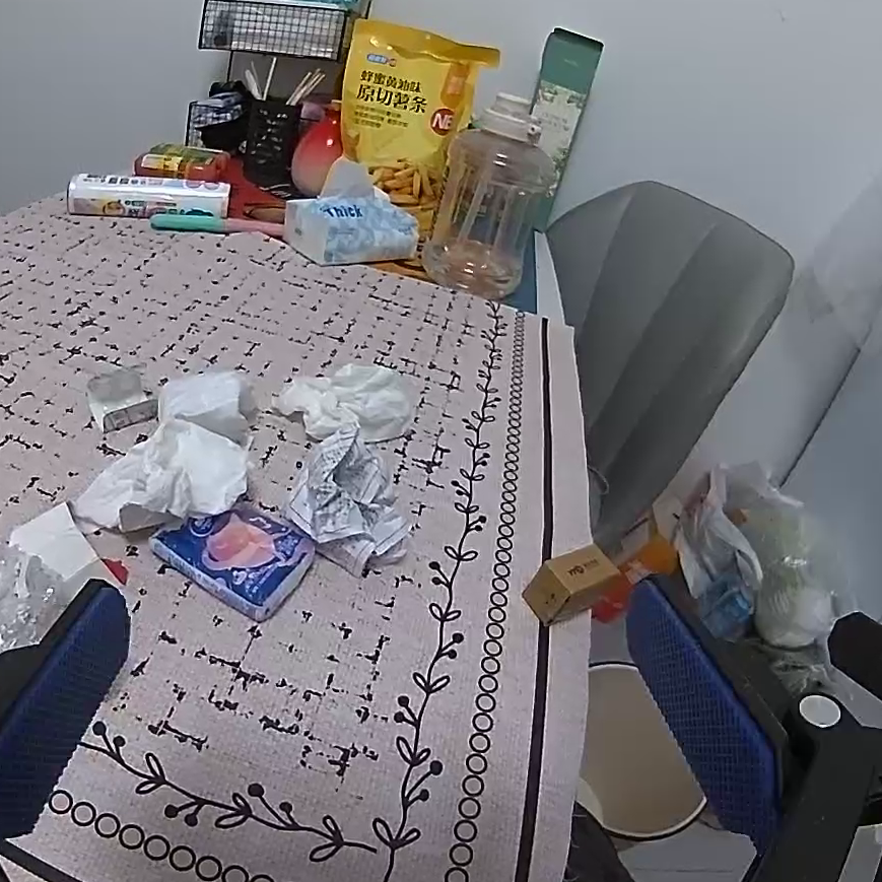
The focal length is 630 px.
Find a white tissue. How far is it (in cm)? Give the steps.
Location: (366, 397)
Endpoints: (277, 398), (414, 405)
Span in the image = √((414 − 277)² + (405 − 398)²) = 137 px
Actual span ≈ 9.4 cm
Distance from the camera = focal length × actual span / span in the image = 630 × 9.4 / 137 = 43.2 cm
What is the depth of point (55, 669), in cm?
8.5
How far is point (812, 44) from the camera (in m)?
0.77
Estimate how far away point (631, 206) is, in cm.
95.9
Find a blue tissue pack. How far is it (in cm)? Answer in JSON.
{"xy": [249, 557], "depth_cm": 29.8}
